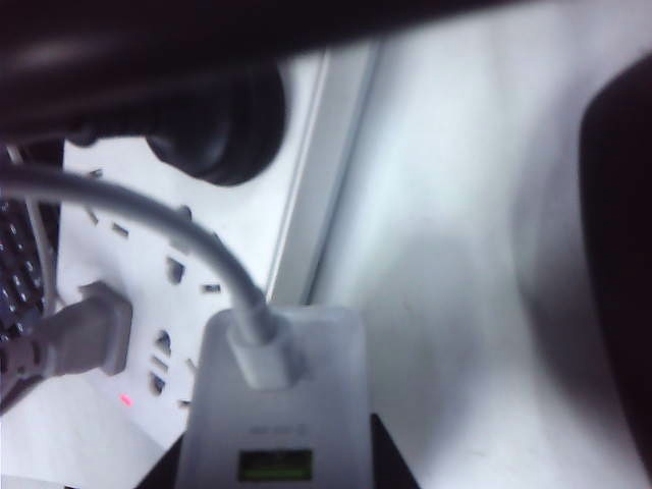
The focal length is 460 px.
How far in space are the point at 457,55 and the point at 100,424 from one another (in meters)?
0.263

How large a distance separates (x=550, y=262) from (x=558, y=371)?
0.026 meters

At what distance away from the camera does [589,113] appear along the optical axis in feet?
0.281

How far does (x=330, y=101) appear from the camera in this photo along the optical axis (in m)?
0.107

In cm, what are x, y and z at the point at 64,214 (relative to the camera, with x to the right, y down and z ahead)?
(-9.4, -1.0, 16.4)

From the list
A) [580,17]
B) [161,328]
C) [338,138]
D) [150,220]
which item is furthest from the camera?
[161,328]

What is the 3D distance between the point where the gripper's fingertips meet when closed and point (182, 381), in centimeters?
6.5

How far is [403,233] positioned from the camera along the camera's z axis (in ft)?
0.414

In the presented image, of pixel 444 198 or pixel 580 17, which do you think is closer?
pixel 580 17

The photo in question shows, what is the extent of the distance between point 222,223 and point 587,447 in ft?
0.341

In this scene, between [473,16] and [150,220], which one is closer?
[150,220]

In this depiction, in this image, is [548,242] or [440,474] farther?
[440,474]

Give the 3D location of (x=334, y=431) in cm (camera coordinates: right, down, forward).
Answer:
(0.0, 3.3, 8.1)

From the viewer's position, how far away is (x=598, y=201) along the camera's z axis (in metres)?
0.080

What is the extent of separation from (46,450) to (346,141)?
1.082 feet

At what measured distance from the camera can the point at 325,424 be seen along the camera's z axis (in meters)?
0.082

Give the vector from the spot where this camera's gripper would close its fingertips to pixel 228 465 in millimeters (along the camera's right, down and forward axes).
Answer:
(-9, 0, -17)

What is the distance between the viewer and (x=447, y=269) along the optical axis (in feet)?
0.395

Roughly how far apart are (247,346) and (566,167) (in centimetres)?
7.6

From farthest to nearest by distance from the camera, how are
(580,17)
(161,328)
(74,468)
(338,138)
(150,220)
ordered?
(74,468) > (161,328) > (338,138) > (580,17) > (150,220)

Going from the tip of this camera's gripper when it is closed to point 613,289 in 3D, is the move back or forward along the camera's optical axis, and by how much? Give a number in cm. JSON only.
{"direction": "back", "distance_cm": 1.9}

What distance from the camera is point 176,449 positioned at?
8.3 centimetres

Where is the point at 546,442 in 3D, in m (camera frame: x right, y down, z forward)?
(0.052, 0.048, 0.112)

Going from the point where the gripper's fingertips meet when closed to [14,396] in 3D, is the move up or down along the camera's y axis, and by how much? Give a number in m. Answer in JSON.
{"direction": "down", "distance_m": 0.066}

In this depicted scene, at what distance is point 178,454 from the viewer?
82 mm

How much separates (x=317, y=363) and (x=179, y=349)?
73 mm

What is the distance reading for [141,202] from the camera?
6.5 cm
